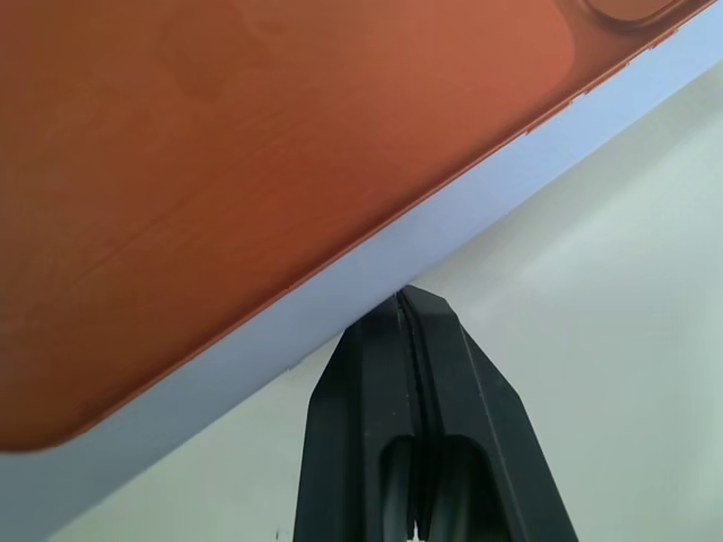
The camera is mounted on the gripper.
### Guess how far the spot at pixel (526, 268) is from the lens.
Approximately 4.7 inches.

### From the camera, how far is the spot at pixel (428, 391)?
Maybe 2.5 inches.

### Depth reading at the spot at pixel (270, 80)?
3.1 inches or so.

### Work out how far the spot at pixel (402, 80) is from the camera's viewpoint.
3.2 inches from the camera.

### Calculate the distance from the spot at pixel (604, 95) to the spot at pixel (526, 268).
It's about 2.0 inches.

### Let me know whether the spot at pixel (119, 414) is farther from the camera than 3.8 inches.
no

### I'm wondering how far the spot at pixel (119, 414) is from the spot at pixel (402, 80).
approx 2.9 inches

